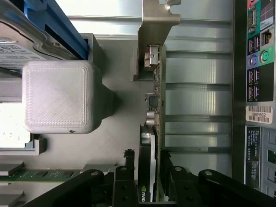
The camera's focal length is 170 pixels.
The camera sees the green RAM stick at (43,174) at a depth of 7.3 inches.
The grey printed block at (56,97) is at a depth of 2.5 inches.
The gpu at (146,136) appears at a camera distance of 5.2 inches.
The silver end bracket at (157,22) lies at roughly 3.4 inches from the camera.
